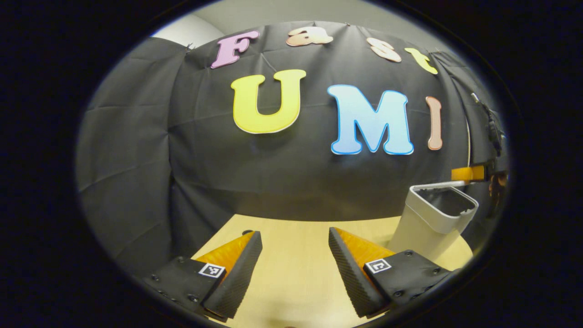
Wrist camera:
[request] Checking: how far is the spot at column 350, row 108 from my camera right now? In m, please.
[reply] 0.496 m from the camera.
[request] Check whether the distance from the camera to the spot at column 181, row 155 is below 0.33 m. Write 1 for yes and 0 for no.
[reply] 0
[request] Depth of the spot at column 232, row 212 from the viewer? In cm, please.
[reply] It's about 68.9 cm away.
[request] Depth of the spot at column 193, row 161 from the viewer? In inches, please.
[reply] It's roughly 25.9 in from the lens.
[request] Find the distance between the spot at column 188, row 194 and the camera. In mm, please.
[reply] I'd say 715 mm.
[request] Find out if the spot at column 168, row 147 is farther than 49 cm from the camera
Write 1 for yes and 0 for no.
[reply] 1
